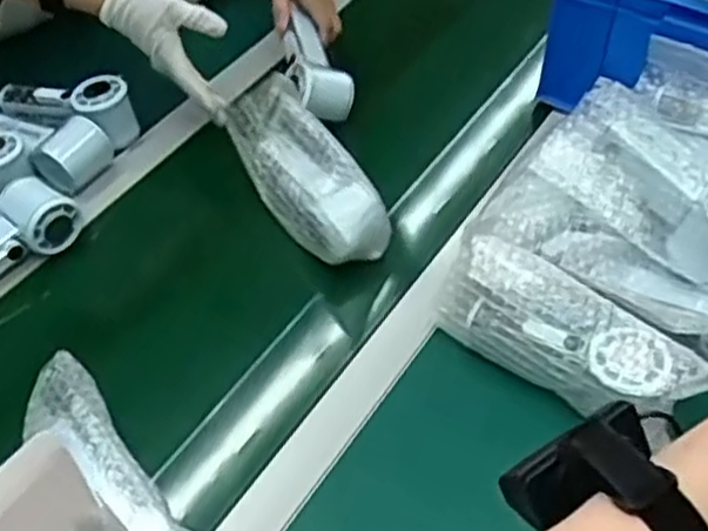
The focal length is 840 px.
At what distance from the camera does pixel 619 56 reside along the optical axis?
2.714ft

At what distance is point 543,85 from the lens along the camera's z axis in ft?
3.083

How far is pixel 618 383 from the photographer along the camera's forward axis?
23.81 inches

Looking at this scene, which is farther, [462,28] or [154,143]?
[462,28]

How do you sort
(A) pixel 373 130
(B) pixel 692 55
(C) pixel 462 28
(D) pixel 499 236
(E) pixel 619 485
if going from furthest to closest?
(A) pixel 373 130 → (C) pixel 462 28 → (B) pixel 692 55 → (D) pixel 499 236 → (E) pixel 619 485

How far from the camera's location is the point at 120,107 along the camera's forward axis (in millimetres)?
838

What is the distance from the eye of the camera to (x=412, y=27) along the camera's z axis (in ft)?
4.321

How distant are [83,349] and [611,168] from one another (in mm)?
948

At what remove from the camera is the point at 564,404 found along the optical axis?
0.650 metres

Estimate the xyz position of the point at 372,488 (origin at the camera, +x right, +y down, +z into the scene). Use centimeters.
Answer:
(1.7, 19.6, 73.7)

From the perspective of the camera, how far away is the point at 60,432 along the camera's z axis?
59.9 centimetres

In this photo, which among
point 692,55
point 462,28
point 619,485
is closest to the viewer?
point 619,485

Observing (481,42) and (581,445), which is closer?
(581,445)

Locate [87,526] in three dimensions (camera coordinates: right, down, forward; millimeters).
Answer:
(-133, 130, 412)

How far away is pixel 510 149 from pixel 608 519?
24.87 inches

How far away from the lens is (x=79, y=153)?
80.1 centimetres

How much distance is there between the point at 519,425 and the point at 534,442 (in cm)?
1.7

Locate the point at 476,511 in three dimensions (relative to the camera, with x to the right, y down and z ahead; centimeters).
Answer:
(10.2, 20.5, 70.0)

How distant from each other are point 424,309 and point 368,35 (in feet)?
2.517

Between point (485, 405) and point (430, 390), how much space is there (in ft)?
0.160

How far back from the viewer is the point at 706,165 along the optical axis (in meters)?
0.667

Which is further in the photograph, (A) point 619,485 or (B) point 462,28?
(B) point 462,28

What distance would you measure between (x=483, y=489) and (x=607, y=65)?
0.439 metres
